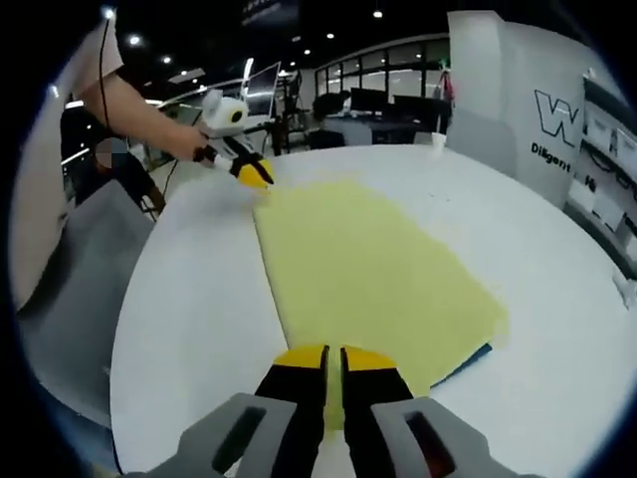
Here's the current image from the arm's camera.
Question: how far away is the small white paper cup at (438, 140) from the camera in this shot
I need it in centimeters. Roughly is fine. Digits only.
Answer: 74

Question: Distance of the point at (269, 323) relative to the small white paper cup at (438, 140)? I need it in centimeters. Roughly is fine. Digits only.
Answer: 93

Question: Quick one: depth of the point at (192, 142)? I need it in centimeters. Roughly is fine. Digits only.
Answer: 27

Question: In this picture, how far from the camera is the point at (342, 275)? I need it in centimeters. Roughly is fine. Digits only.
Answer: 23

Question: Would you say the point at (479, 174) sits under 40cm away from the camera?
Answer: no

Question: Looking at this photo, what's the depth of the point at (470, 185)? I need it in centimeters. Roughly is fine. Digits only.
Answer: 46

Question: How far away does the point at (242, 147) sit from the point where this was shot? I need it in centimeters. Roughly is fine. Digits only.
Answer: 31

